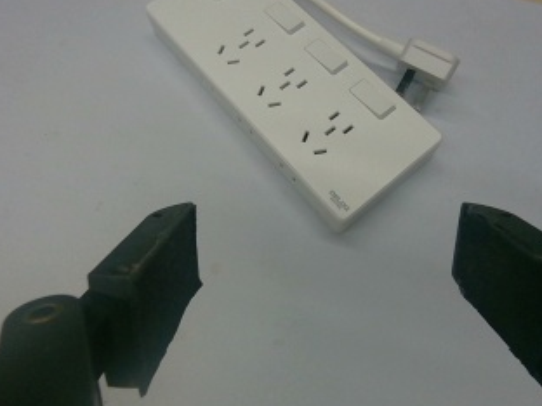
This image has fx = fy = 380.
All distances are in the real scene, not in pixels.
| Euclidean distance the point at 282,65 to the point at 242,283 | 0.14 metres |
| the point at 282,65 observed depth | 0.25 metres |
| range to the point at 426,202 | 0.24 metres |
